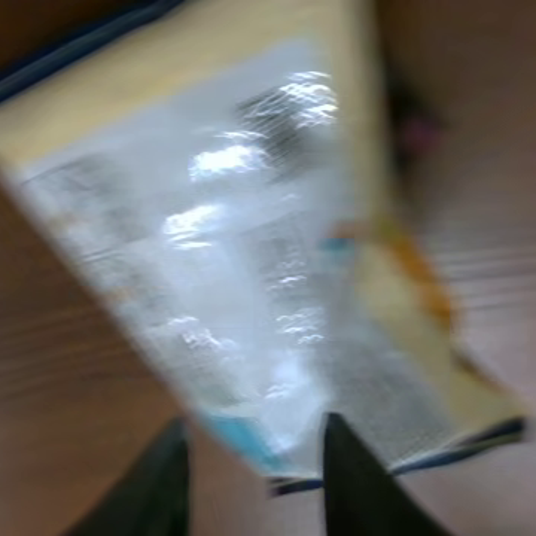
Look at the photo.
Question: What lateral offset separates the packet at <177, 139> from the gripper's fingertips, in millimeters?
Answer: 24mm left

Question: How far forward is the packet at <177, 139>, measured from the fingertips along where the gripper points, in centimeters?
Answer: 7.8cm

